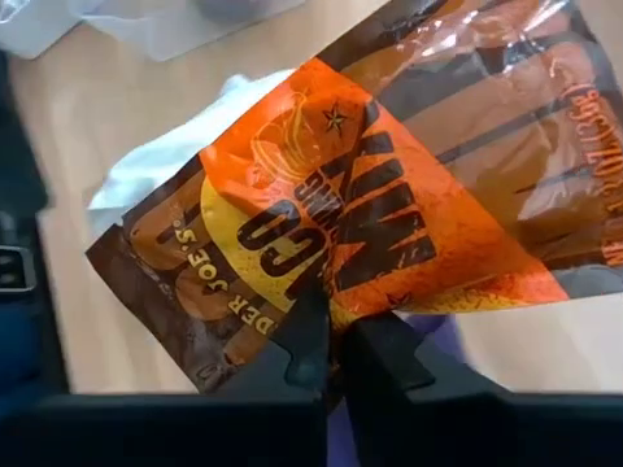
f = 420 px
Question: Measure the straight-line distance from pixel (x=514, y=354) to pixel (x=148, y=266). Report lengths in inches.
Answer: 9.1 inches

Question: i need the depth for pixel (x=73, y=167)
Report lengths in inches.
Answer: 15.7 inches

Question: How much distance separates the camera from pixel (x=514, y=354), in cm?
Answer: 25.9 centimeters

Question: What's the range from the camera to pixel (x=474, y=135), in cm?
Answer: 8.1 centimeters

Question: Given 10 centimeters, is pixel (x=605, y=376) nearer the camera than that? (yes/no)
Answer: No

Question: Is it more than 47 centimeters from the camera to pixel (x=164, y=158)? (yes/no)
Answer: No

